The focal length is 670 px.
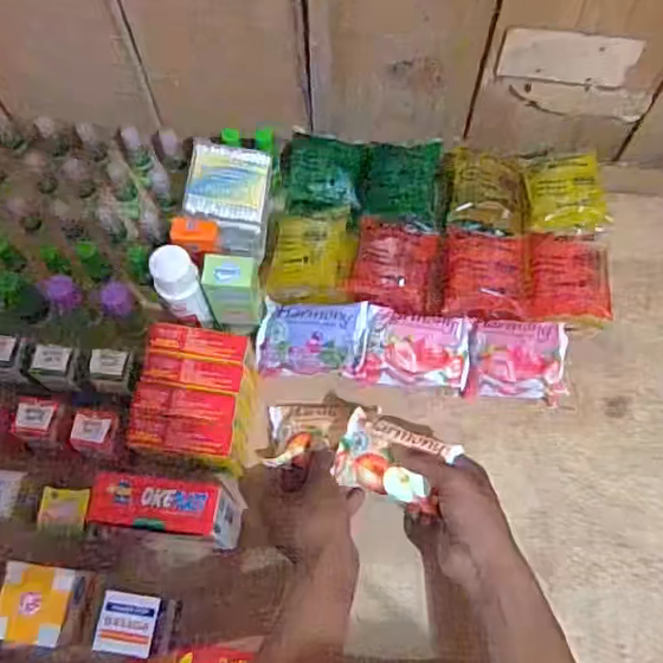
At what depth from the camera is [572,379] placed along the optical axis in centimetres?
64.2

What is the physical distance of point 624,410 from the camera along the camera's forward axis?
637 millimetres

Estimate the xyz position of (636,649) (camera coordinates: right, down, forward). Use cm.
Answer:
(26.0, 27.1, 56.8)

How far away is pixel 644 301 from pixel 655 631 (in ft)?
1.03

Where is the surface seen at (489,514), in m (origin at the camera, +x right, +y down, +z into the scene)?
(0.121, 0.140, 0.510)

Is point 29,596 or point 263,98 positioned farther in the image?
point 263,98

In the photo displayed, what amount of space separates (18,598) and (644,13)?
708 mm

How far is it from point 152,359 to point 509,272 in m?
0.34

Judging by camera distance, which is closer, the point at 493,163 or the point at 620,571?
the point at 620,571

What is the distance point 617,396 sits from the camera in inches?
25.26

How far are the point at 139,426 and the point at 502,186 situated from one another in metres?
0.42

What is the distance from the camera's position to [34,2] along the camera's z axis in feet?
2.24

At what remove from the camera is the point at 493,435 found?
62.7 centimetres

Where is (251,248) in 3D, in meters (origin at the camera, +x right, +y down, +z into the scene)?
(-0.080, -0.083, 0.664)

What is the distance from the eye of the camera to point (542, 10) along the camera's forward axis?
2.020 feet

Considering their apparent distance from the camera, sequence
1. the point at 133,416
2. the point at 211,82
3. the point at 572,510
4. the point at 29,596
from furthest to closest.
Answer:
1. the point at 211,82
2. the point at 572,510
3. the point at 133,416
4. the point at 29,596

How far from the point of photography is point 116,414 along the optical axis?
54.9cm

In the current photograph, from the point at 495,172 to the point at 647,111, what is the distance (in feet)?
0.57

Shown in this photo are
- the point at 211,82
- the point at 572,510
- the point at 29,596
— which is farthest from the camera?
the point at 211,82

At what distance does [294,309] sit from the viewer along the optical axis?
2.074 feet

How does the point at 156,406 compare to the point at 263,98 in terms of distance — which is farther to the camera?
the point at 263,98

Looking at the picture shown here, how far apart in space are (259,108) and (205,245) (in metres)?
0.25

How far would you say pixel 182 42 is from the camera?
0.72 meters
